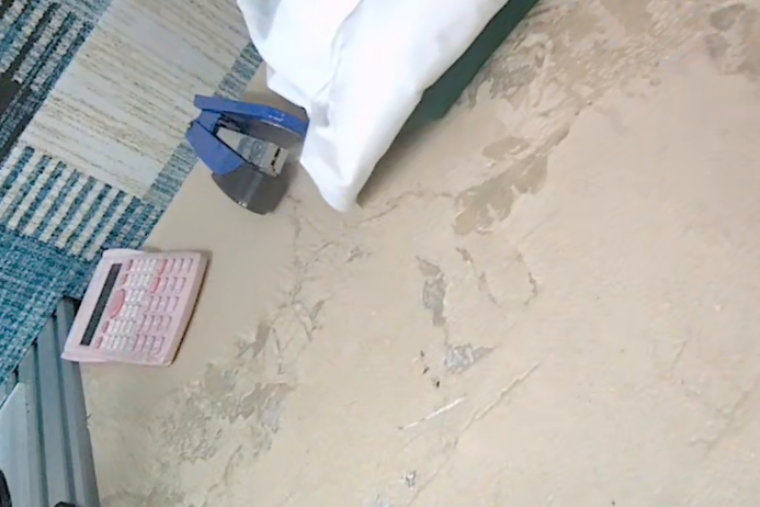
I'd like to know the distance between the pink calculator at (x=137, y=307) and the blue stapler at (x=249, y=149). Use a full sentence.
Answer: The blue stapler at (x=249, y=149) lies at a distance from the pink calculator at (x=137, y=307) of about 13.9 cm.
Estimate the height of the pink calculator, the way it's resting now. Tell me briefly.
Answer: The pink calculator stands 1.8 cm high.
